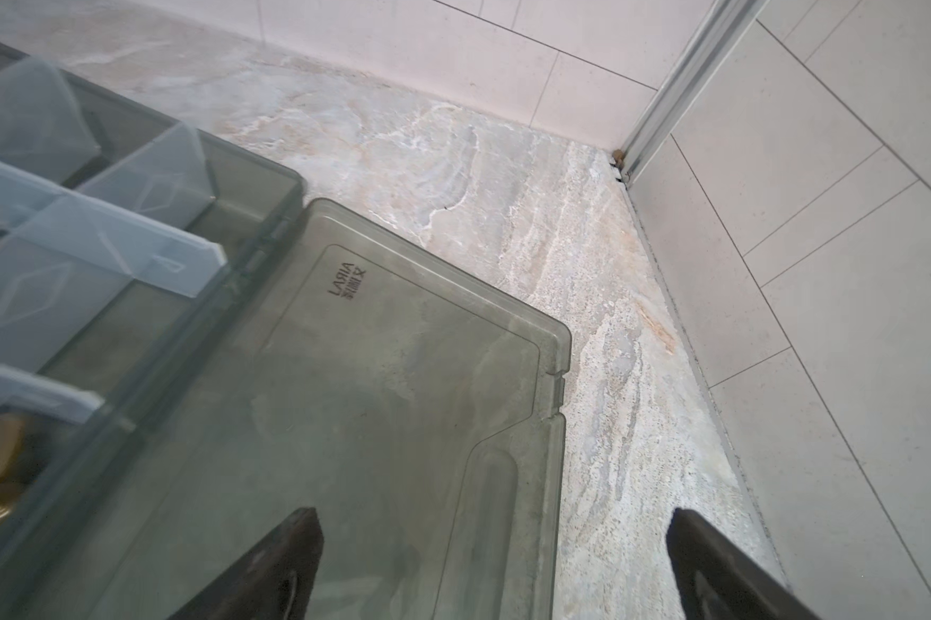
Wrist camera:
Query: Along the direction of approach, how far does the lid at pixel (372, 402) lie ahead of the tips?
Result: 4.3 in
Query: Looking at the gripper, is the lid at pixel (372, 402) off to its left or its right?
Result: left
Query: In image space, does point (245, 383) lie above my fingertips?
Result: yes
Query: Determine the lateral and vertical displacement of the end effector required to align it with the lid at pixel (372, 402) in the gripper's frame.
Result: left 2.7 in, down 1.8 in
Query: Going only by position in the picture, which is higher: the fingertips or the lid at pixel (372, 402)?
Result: the lid at pixel (372, 402)
